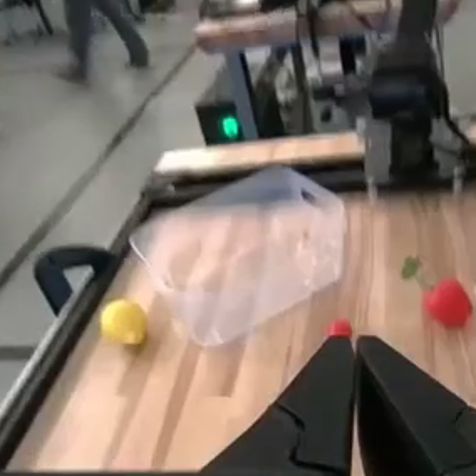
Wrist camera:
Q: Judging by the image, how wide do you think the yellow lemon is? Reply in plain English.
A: From the image, the width of the yellow lemon is estimated at 44 mm.
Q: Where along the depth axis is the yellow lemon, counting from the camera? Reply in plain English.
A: The estimated depth of the yellow lemon from the camera is 540 mm.
